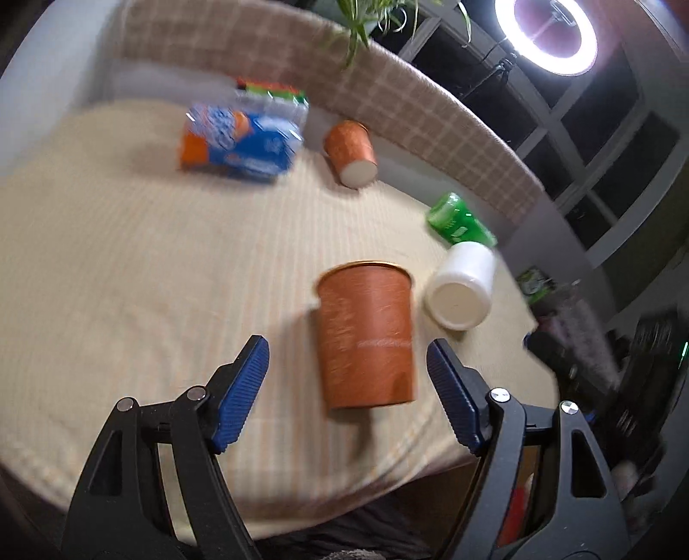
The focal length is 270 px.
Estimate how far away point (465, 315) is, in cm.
25.0
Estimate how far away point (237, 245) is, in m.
0.204
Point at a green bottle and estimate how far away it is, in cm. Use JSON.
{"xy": [451, 218], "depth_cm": 38.9}
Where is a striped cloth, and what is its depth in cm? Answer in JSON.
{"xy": [142, 271], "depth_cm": 14.5}
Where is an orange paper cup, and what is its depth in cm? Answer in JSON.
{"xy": [364, 313], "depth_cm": 15.3}
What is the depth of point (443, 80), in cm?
91.0
